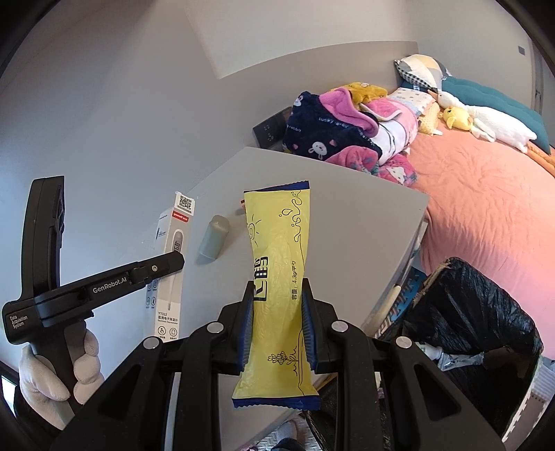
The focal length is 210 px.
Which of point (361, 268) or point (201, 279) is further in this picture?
point (201, 279)

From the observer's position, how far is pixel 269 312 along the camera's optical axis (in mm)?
106

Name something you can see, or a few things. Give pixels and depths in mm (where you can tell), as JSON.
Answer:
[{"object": "bed", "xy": [486, 180]}, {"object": "yellow wrapper", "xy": [275, 277], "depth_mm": 113}]

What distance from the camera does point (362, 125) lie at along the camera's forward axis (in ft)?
1.518

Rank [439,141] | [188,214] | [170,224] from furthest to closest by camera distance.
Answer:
[439,141], [188,214], [170,224]

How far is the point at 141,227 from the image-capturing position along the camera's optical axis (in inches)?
17.95

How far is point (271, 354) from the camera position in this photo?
97mm

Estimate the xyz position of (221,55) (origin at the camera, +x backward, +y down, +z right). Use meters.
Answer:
(-0.390, -0.462, -0.148)

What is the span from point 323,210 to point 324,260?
0.091 meters

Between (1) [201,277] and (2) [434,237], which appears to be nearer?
(1) [201,277]

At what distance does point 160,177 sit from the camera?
445 millimetres

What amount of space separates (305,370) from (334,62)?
0.983m

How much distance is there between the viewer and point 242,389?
88 millimetres

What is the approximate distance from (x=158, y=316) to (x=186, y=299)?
6.06 inches

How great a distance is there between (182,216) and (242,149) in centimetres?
42.8

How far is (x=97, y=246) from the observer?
380 millimetres

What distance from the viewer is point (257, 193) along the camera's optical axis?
141mm

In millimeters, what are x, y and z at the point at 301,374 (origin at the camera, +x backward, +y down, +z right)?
(-94, 74, 12)
